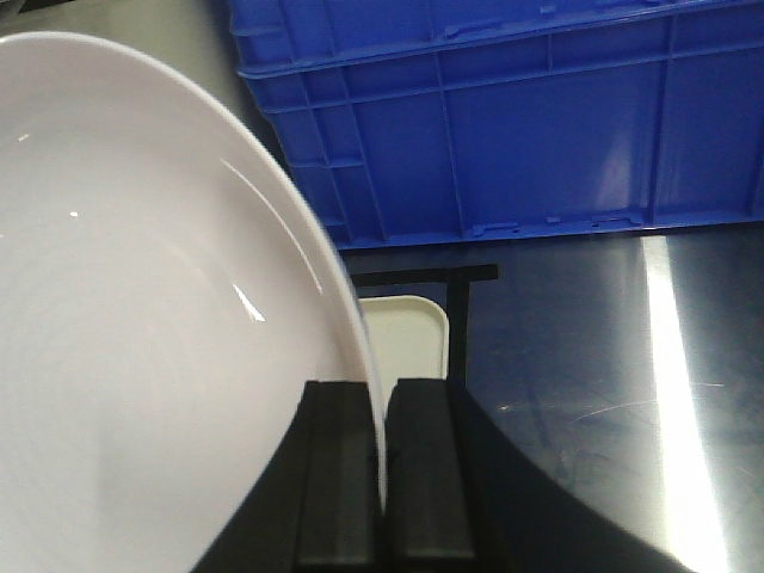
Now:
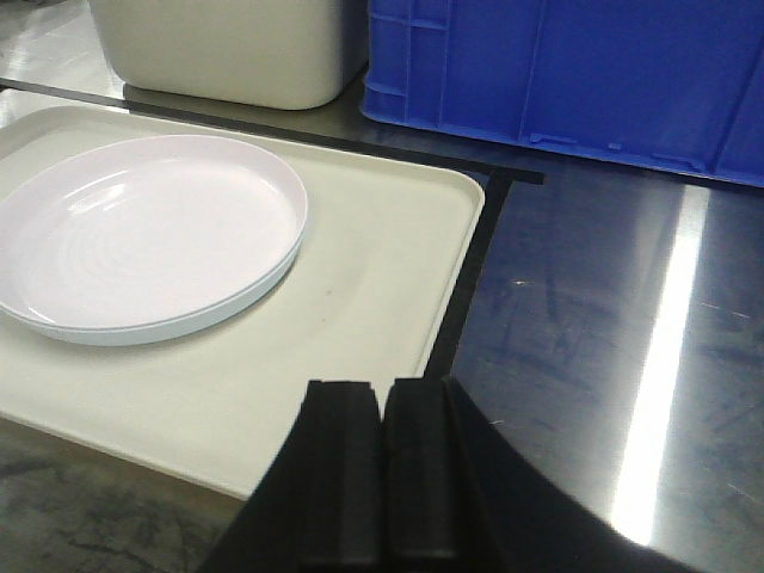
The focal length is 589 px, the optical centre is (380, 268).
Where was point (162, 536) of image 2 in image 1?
out of view
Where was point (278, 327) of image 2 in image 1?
hidden
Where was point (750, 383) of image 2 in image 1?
[747, 466]
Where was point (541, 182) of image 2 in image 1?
[495, 275]
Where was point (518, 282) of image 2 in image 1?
[503, 407]
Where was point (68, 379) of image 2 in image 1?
out of view
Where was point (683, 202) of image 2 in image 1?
[635, 260]
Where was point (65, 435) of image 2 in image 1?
out of view
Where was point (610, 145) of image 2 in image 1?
[549, 219]
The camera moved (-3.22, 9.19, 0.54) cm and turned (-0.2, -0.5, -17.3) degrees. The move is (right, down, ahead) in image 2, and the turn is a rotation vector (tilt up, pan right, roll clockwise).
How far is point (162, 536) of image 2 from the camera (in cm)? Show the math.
Match in image 1: out of view, so can't triangulate
Estimated depth ≈ 23.0 cm
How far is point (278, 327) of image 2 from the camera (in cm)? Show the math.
Match in image 1: hidden, so can't triangulate
Estimated depth ≈ 31.3 cm
